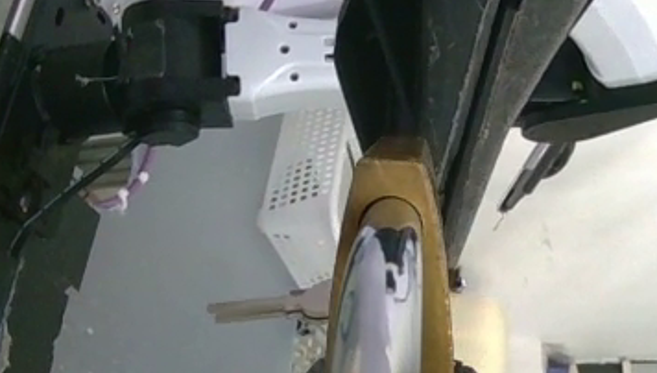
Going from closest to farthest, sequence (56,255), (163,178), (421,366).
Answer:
1. (421,366)
2. (56,255)
3. (163,178)

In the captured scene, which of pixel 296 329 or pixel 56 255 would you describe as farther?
pixel 296 329

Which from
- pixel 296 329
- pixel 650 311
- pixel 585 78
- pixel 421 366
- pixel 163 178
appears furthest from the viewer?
pixel 650 311

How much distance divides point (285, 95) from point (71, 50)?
0.518 feet

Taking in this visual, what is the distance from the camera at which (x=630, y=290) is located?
207.9 centimetres

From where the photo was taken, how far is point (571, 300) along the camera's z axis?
2.16 m

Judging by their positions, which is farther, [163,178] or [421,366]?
[163,178]

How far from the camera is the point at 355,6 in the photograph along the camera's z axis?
0.707 ft

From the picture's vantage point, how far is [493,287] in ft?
6.85

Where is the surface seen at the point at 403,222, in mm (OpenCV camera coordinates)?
(10, 5, 110)

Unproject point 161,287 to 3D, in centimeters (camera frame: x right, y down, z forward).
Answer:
(-14.3, 8.8, 70.9)

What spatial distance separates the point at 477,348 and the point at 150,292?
1.23 metres

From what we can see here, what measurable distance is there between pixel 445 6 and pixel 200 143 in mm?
645

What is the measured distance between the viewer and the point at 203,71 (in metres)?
0.53

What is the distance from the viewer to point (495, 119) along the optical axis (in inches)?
7.05

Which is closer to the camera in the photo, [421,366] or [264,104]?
[421,366]

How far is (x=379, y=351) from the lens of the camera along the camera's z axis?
0.322 feet

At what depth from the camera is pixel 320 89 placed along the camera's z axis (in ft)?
1.75

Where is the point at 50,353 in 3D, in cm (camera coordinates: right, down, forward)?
(-18.9, 11.6, 56.6)

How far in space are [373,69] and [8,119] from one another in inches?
16.26

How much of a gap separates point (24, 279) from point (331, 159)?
0.41m

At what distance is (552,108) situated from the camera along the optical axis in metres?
0.52
